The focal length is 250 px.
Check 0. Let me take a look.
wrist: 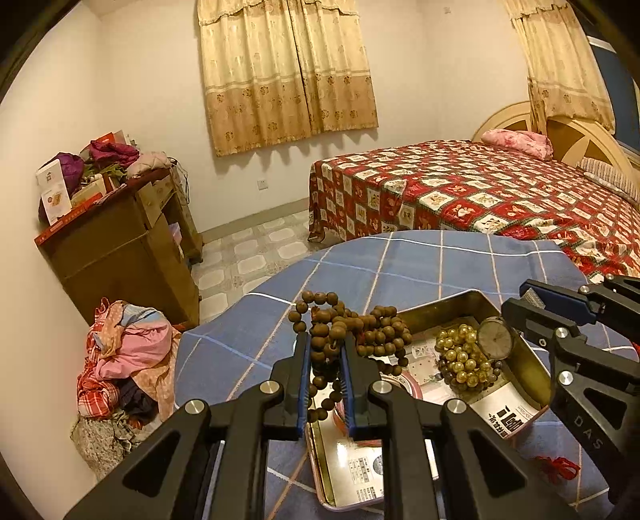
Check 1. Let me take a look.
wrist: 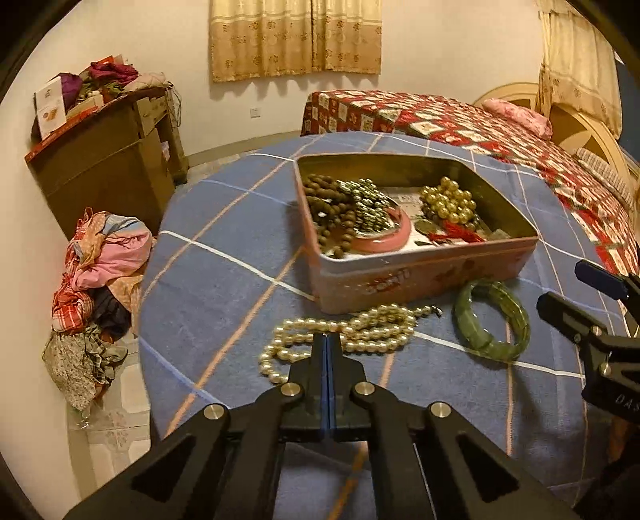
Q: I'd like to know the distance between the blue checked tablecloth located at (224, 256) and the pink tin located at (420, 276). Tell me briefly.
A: About 14.3 centimeters apart.
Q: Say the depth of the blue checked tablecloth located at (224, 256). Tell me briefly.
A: Somewhere near 18.2 centimeters.
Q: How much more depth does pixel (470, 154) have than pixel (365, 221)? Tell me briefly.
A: by 18.0 centimeters
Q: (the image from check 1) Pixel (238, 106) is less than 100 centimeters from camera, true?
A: nope
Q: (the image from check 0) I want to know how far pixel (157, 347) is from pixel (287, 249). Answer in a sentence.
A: It's about 111.0 centimeters.
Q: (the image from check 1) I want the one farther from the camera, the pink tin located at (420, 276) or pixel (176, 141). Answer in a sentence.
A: Pixel (176, 141) is the farther one.
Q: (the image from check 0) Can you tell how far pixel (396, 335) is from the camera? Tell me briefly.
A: Looks like 14.0 centimeters.
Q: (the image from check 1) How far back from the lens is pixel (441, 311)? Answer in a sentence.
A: It's 15.5 centimeters away.
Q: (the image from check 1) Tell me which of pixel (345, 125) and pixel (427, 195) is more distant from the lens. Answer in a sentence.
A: Pixel (345, 125) is the farther one.
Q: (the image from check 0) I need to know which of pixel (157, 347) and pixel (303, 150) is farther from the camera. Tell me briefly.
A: Farther: pixel (303, 150)
